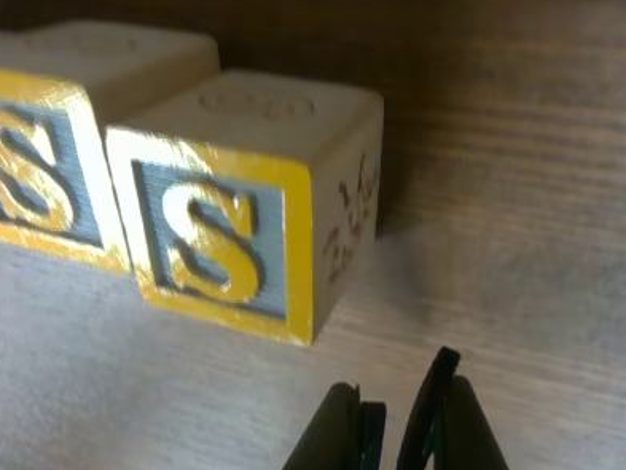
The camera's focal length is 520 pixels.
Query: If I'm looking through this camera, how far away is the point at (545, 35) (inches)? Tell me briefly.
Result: The point at (545, 35) lies at roughly 2.8 in from the camera.
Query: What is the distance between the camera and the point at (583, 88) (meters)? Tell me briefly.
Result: The camera is separated from the point at (583, 88) by 0.073 m.
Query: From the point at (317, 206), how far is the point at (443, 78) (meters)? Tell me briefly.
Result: Between the point at (317, 206) and the point at (443, 78), the distance is 0.032 m.
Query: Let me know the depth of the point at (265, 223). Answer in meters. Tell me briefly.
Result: The range from the camera to the point at (265, 223) is 0.070 m.
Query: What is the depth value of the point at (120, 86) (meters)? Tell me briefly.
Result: From where the picture was taken, the point at (120, 86) is about 0.075 m away.
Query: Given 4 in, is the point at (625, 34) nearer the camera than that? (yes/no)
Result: Yes.
